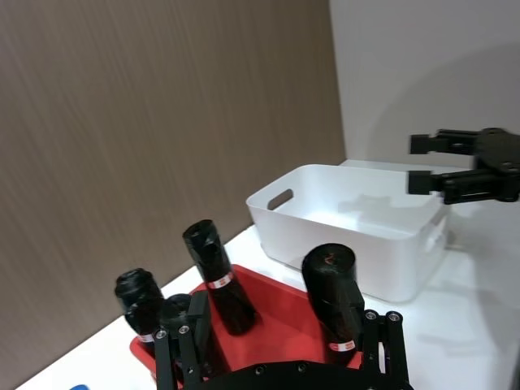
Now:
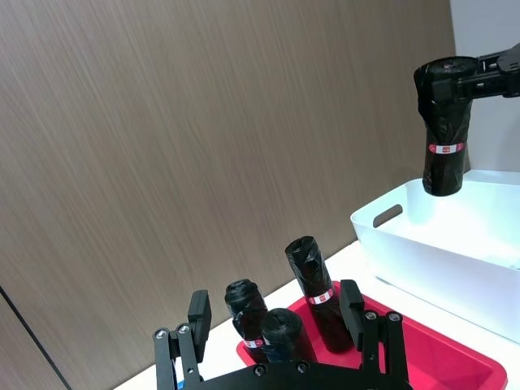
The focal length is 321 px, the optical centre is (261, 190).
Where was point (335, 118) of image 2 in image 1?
[232, 102]
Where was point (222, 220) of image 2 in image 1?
[108, 207]
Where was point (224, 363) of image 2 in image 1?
[114, 365]
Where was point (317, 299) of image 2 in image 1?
[217, 283]
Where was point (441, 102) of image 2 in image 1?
moved
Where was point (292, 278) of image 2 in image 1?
[190, 265]
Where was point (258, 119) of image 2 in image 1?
[150, 96]
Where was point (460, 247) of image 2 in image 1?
[342, 226]
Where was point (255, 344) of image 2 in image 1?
[152, 338]
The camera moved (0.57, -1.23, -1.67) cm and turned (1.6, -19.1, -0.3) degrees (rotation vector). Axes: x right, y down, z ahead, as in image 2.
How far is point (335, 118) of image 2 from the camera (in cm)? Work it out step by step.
Match in image 1: (232, 102)
Lens distortion: small
Without the rotation = (232, 102) rotated by (-1.6, 19.1, 0.3) degrees = (341, 110)
Shift in y = 110 - 118 = -8 px, too small to triangulate
Depth ~ 63.3 cm
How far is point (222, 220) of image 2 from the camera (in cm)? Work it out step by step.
Match in image 1: (108, 207)
Lens distortion: small
Without the rotation = (108, 207) rotated by (-1.6, 19.1, 0.3) degrees = (225, 214)
Shift in y = 214 - 220 = -6 px, too small to triangulate
Depth ~ 55.5 cm
